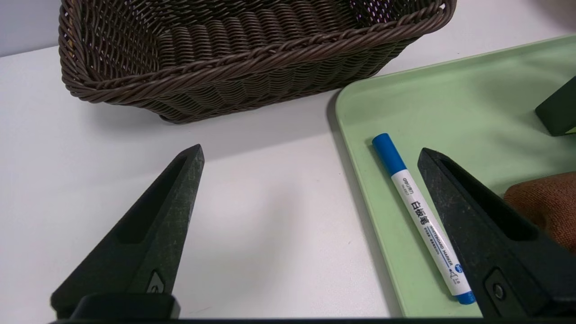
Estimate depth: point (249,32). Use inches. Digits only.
13.0
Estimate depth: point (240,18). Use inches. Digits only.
13.5
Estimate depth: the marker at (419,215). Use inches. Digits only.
9.0
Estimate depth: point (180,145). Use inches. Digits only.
11.5
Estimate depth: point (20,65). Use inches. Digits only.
14.1
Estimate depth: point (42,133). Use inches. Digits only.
12.3
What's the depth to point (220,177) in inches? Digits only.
10.8
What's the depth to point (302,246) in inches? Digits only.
9.5
